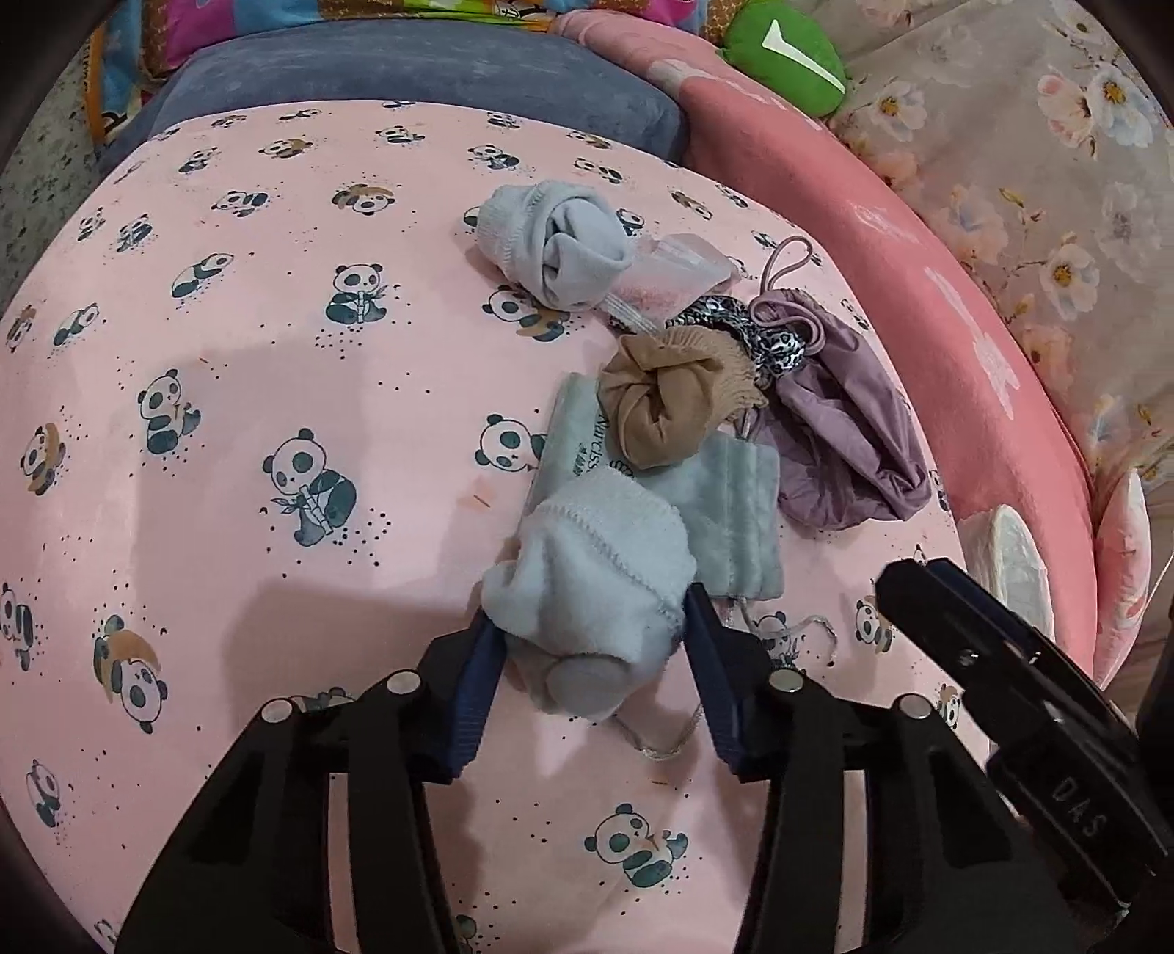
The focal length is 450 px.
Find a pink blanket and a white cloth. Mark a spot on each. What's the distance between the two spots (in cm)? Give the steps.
Pink blanket: at (800, 164), depth ≈ 41.8 cm
White cloth: at (588, 597), depth ≈ 9.6 cm
Difference across the image ≈ 49.2 cm
Depth difference = 41.8 - 9.6 = 32.2 cm
Total distance = √(difference across the image² + depth difference²) = √(49.2² + 32.2²) = 58.8 cm
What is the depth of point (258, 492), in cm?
10.9
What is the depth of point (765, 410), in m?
0.192
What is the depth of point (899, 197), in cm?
77.8
